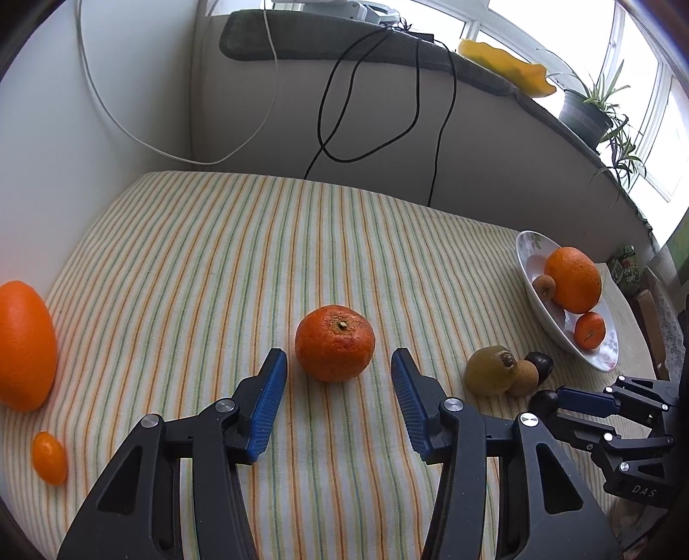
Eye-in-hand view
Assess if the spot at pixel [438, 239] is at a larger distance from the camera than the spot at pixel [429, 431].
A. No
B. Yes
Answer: B
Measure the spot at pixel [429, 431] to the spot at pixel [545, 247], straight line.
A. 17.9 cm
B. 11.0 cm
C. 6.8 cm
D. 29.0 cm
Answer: D
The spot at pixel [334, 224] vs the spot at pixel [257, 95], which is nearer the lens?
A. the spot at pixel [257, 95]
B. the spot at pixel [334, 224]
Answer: B
